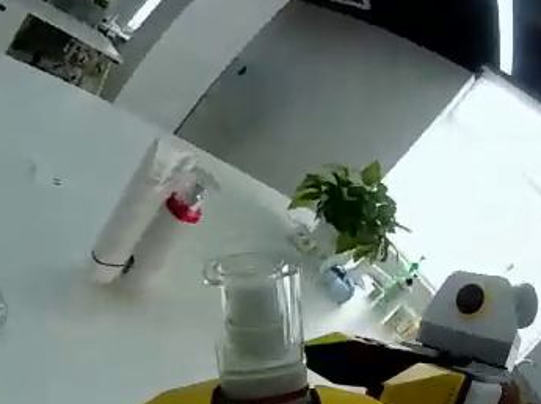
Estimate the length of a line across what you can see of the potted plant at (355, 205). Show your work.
True size ~ 30.8 cm
Edge pixels: (323, 174), (388, 238)
Size in the image = sqrt((388 - 323)**2 + (238 - 174)**2) = 91 px
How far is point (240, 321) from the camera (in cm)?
9.7
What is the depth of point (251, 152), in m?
3.059
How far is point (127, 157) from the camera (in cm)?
68.1
